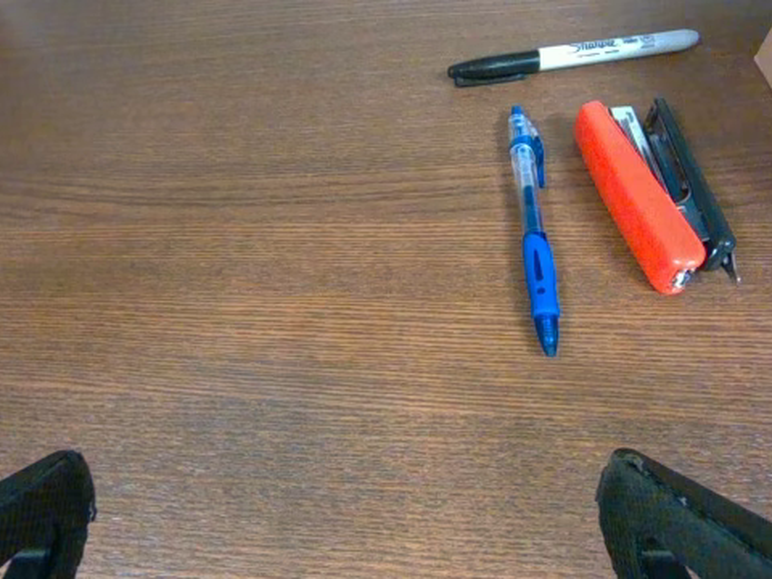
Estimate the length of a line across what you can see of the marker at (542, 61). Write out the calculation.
True span ~ 13.5 cm
Endpoints: (451, 77), (697, 35)
Span in pixels = sqrt((697 - 451)**2 + (77 - 35)**2) = 250 px
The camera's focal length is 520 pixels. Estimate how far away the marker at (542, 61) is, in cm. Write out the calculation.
Distance = focal length * true span / span in pixels = 520 * 13.5 / 250 = 28.1 cm
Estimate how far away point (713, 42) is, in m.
0.293
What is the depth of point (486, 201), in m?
0.257
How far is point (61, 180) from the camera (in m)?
0.315
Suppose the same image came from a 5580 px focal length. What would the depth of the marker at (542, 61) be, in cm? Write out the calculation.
Distance = focal length * true span / span in pixels = 5580 * 13.5 / 250 = 301.3 cm
